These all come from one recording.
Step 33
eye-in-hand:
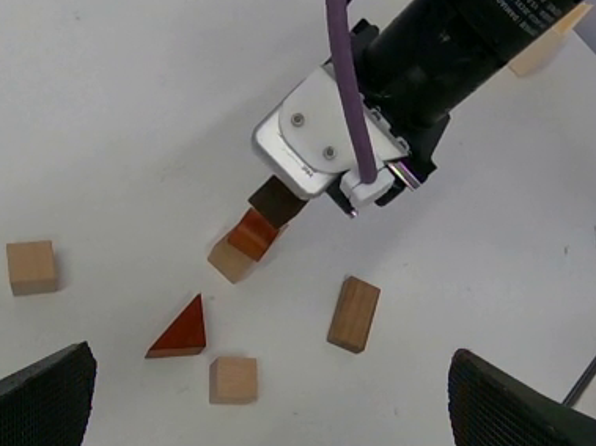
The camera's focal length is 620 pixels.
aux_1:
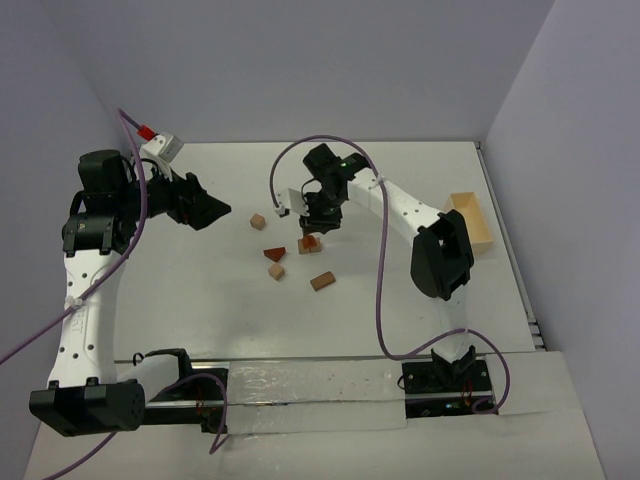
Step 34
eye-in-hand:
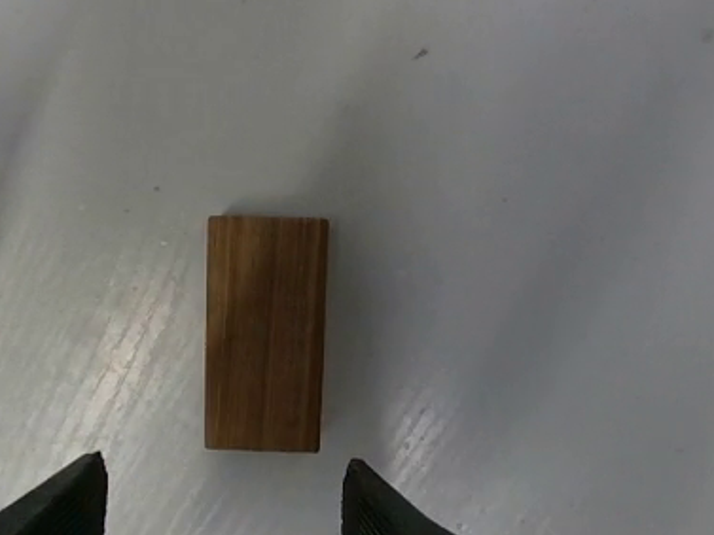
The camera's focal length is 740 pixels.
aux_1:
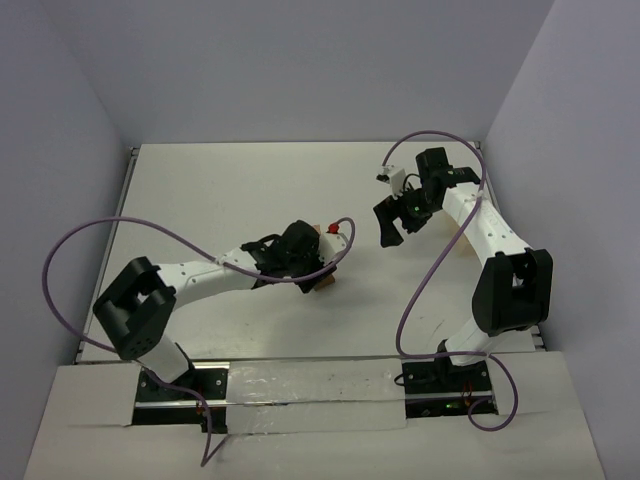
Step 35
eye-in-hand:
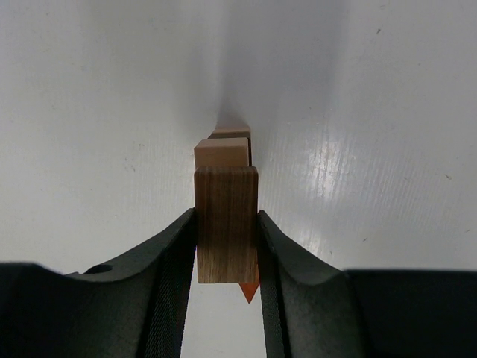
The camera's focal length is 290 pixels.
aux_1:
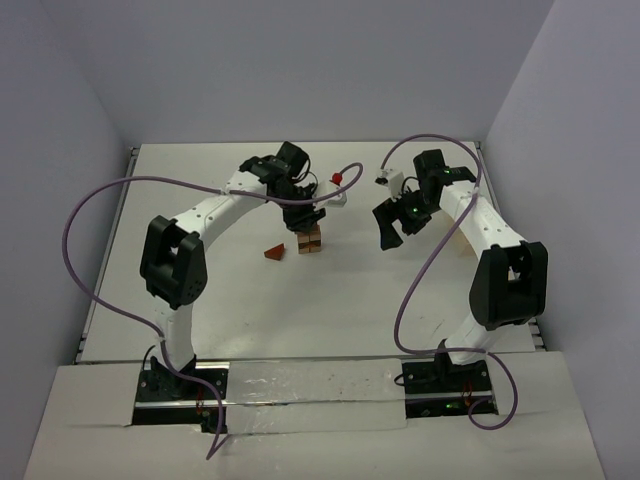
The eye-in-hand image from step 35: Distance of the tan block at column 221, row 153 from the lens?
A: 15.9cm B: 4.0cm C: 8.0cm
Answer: A: 15.9cm
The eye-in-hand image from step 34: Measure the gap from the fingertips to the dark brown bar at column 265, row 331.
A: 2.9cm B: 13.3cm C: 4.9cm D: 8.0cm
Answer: C: 4.9cm
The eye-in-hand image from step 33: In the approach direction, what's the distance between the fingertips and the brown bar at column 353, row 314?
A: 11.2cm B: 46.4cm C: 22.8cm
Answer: C: 22.8cm
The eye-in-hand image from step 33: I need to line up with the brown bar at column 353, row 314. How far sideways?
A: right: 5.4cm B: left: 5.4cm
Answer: A: right: 5.4cm
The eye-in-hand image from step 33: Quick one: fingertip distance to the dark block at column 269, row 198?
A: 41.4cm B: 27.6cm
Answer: B: 27.6cm
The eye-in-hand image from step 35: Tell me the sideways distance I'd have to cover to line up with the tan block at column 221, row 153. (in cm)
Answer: Left: 0.3cm
